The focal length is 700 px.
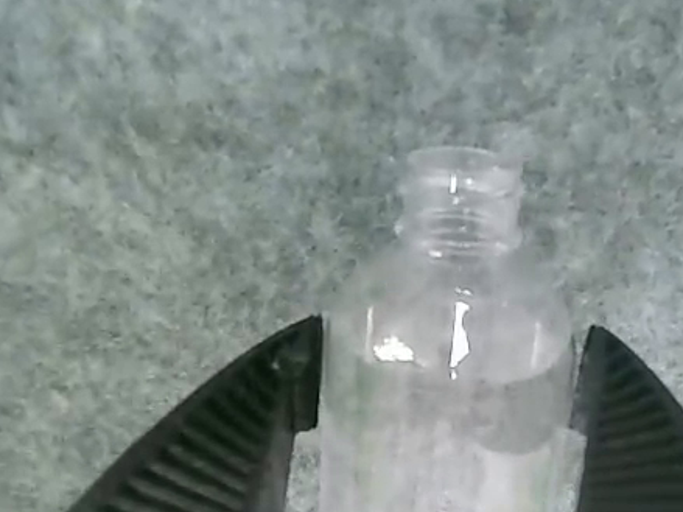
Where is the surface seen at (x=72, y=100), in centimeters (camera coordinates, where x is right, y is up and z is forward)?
(-4.5, 2.6, 12.1)

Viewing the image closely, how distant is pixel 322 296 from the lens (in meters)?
0.135

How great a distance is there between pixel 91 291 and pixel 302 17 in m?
0.063

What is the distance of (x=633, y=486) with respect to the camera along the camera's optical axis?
90mm

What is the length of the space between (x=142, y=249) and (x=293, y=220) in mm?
28

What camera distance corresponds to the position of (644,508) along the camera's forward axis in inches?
3.38

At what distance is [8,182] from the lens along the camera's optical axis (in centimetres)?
12.5

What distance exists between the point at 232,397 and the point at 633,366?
0.214 feet

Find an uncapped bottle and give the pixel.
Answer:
(448, 394)

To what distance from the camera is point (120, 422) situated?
0.144 meters

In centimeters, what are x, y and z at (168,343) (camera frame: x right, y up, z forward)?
(-3.3, -1.7, 13.9)

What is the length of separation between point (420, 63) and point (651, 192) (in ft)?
0.172

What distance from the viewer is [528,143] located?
129 millimetres

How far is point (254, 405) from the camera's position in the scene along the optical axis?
0.364 feet

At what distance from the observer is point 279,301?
13.7 centimetres
